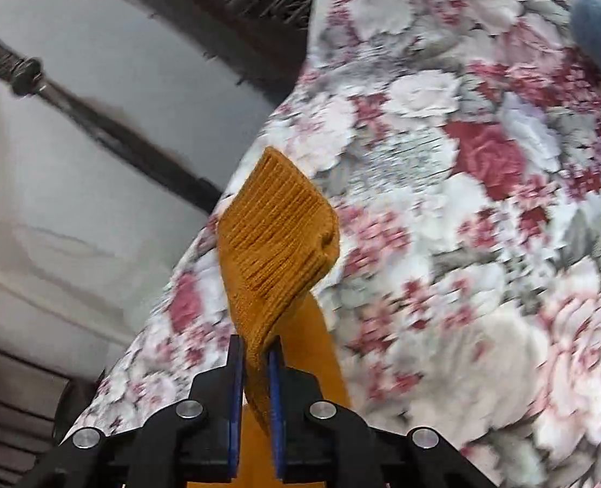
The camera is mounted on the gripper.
Depth estimate for the spot at (x=169, y=246), please.
(1) 0.827 m
(2) 0.224 m
(3) 0.431 m

(1)

Depth-wise, the spot at (x=531, y=192) or the spot at (x=166, y=342): which comes first?
(1) the spot at (x=531, y=192)
(2) the spot at (x=166, y=342)

(1)

The spot at (x=456, y=230) is how far from the camera?
(1) 0.312 m
(2) 0.221 m

(2)

Is the spot at (x=460, y=408) located more distant from the camera compared to the spot at (x=521, y=198)?
(1) No
(2) Yes

(1)

What's the depth to the spot at (x=64, y=372)?
(1) 1.685 m
(2) 0.777 m

(2)

